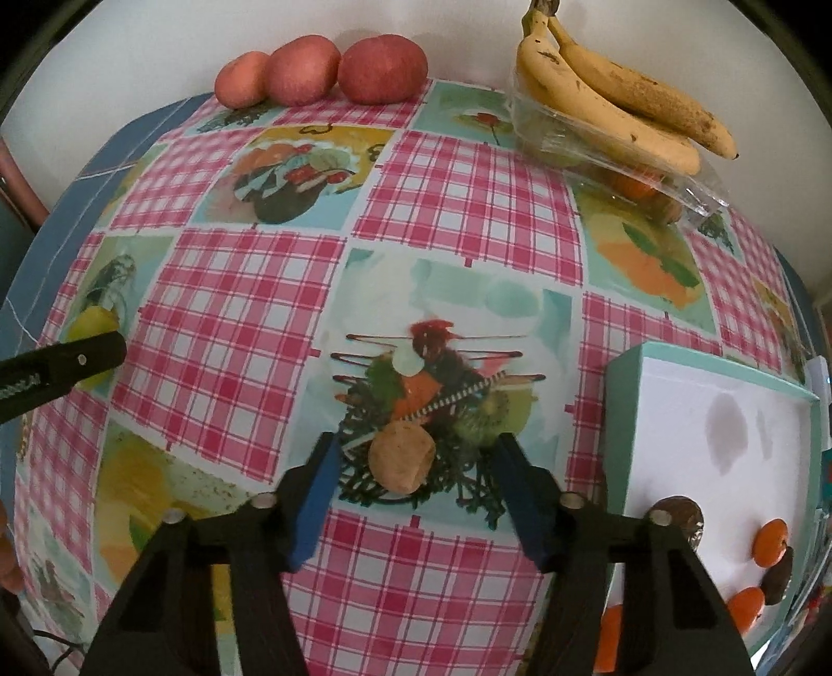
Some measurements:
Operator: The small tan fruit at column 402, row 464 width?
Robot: 2.5 cm
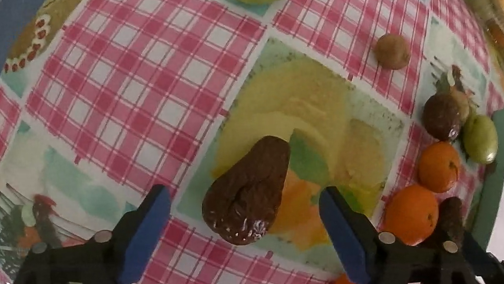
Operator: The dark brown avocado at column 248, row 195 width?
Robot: 2.8 cm
